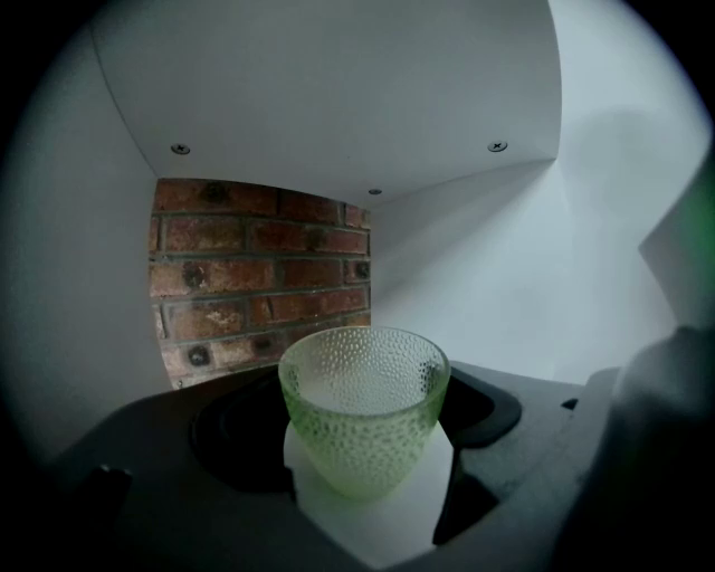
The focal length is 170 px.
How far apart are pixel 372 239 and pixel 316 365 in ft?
0.616

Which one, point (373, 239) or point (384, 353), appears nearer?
point (384, 353)

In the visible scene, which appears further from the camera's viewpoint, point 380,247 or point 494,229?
point 380,247

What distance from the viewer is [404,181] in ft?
0.504

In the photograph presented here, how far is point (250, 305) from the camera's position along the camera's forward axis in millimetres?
222

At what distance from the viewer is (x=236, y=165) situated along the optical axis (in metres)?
0.105

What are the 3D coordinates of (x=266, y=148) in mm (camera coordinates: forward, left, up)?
(93, 67, 98)

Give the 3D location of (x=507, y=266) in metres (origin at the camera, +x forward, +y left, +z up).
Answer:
(0.113, -0.123, 0.014)

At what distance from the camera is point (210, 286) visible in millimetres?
185

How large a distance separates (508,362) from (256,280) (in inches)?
12.33

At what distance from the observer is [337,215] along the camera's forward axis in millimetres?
305

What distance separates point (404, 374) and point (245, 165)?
0.198 metres

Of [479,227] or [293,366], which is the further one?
[479,227]

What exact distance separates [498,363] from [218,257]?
342mm

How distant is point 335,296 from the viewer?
315mm

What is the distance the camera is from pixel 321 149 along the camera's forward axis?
0.103 meters

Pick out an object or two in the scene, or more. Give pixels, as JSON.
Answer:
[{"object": "cup", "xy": [361, 413]}]

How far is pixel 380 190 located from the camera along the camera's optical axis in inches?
6.94
